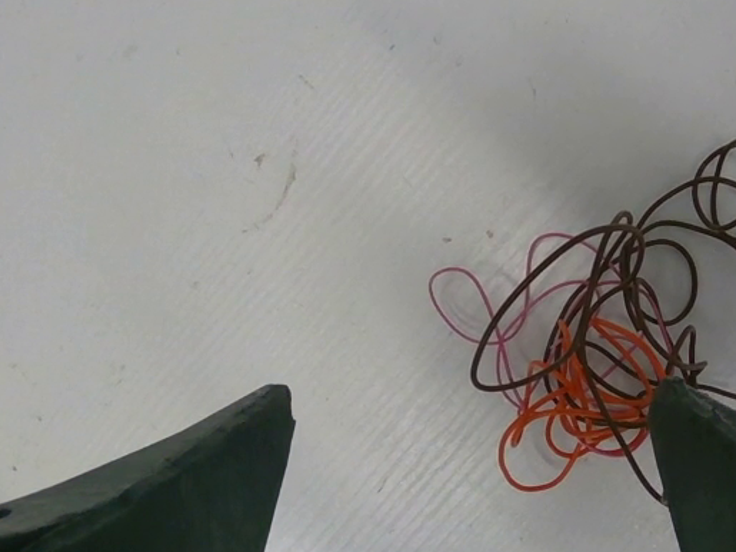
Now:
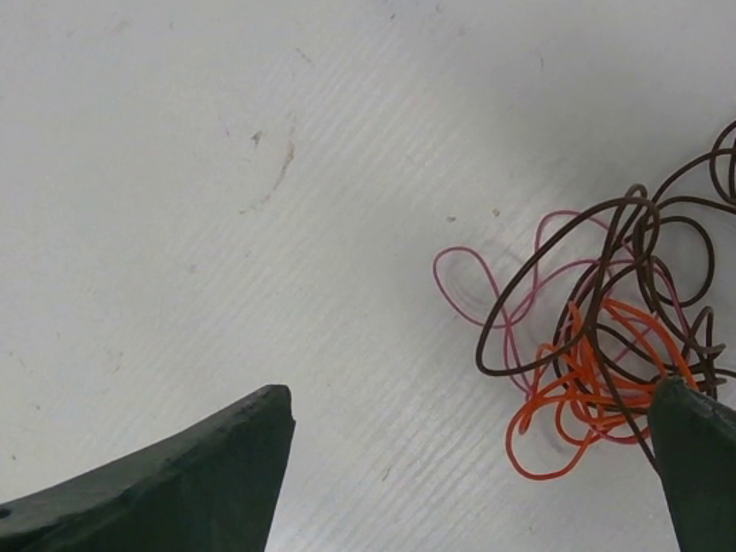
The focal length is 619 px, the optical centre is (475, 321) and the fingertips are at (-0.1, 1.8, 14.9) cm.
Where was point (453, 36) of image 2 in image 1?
[450, 66]
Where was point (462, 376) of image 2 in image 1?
[456, 391]
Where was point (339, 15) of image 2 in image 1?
[341, 44]
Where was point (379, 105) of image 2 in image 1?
[378, 130]
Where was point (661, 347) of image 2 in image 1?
[647, 363]
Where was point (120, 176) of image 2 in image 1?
[125, 195]
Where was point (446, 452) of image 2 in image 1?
[440, 464]
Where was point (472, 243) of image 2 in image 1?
[466, 264]
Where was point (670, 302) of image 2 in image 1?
[655, 321]
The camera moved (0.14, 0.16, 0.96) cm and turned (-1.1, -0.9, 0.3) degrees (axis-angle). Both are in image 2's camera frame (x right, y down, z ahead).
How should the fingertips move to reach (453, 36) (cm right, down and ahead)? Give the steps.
Match in image 1: (450, 66)
Lens distortion: small
Without the rotation = (450, 66) rotated by (1.1, 0.9, -0.3) degrees = (458, 52)
Shift in y = 52 - 36 = 16 px
Pixels from centre = 52 - 321 = -269 px
Depth = (focal length * move down - pixels from centre * move ahead) / shift = (619 * 0.16 - (-269) * 0.96) / 16 = (99.04 - (-258.24)) / 16 = 357.28 / 16 = 22.3 cm
Right of the camera = (x - centre x) * depth / focal length = (453 - 475) * 22.3 / 619 = -0.8 cm
Down from the camera = (y - centre y) * depth / focal length = (36 - 321) * 22.3 / 619 = -10.3 cm
From the fingertips = (right, down, depth) - fingertips = (-0.8, -10.3, 22.3) - (-0.1, 1.8, 14.9) = (-0.7, -12.1, 7.4) cm
If I closed now, would that point be between the fingertips? no
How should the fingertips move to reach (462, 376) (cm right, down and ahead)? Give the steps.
Match in image 1: (456, 391)
Lens distortion: small
Without the rotation = (456, 391) rotated by (1.1, 0.9, -0.3) degrees = (466, 379)
Shift in x = 466 - 462 = 4 px, too small to triangulate
Estimated depth ~ 23.3 cm
Right of the camera = (x - centre x) * depth / focal length = (462 - 475) * 23.3 / 619 = -0.5 cm
Down from the camera = (y - centre y) * depth / focal length = (376 - 321) * 23.3 / 619 = 2.1 cm
From the fingertips = (right, down, depth) - fingertips = (-0.5, 2.1, 23.3) - (-0.1, 1.8, 14.9) = (-0.4, 0.3, 8.4) cm
If I closed now, would that point be between the fingertips? no
